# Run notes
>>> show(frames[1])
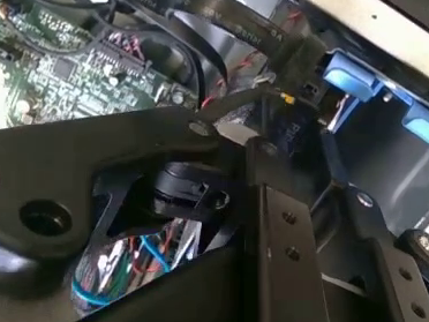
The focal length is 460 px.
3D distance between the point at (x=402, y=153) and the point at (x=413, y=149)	0.9 cm
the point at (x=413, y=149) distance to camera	19.4 cm
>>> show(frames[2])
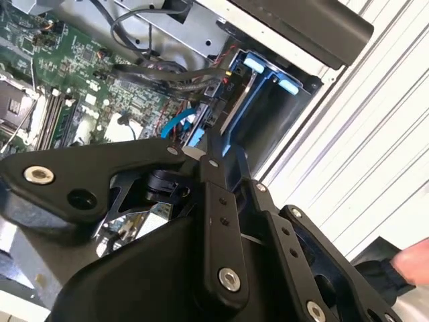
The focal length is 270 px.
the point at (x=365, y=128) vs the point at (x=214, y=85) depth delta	14.1 cm
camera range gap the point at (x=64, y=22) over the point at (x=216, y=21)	11.7 cm
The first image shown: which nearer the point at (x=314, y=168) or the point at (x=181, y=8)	The point at (x=181, y=8)
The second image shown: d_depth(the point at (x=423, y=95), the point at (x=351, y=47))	16.2 cm
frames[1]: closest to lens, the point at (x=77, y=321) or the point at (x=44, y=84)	The point at (x=77, y=321)
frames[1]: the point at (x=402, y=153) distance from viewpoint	20.2 cm
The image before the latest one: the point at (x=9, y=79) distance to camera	31.4 cm
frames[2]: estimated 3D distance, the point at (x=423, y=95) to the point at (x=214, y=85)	29.6 cm
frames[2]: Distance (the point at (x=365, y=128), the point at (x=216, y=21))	26.7 cm
